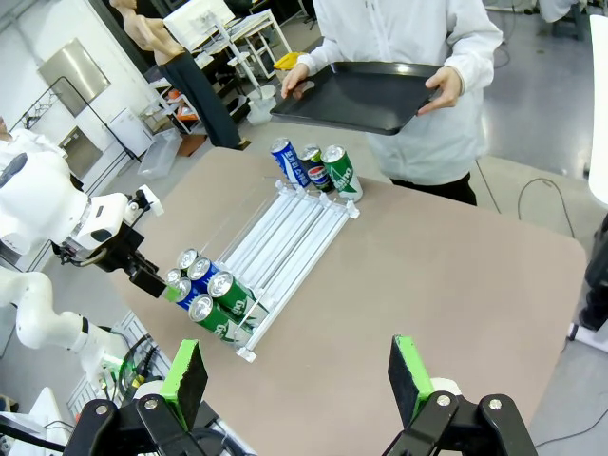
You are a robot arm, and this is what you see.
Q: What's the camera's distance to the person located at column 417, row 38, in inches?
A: approximately 23.2 inches
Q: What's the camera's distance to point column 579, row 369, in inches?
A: approximately 39.7 inches
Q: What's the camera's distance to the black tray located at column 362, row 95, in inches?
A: approximately 25.6 inches
